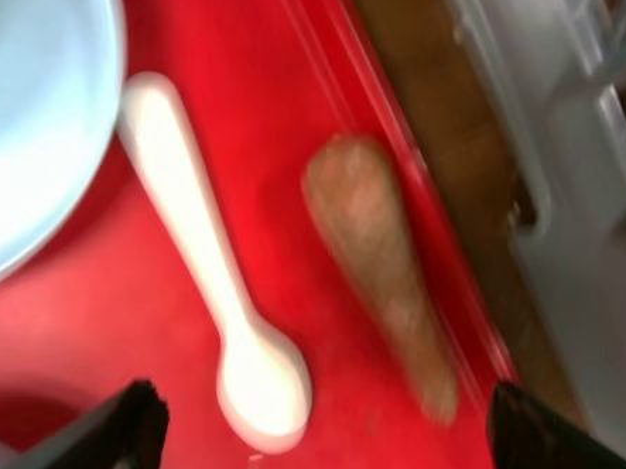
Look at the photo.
sensor-to-spot at 320,358 distance - 19.8 cm.
viewer distance to the spot at 338,195 - 16.3 cm.
distance from camera to the spot at 349,198 - 16.3 cm.
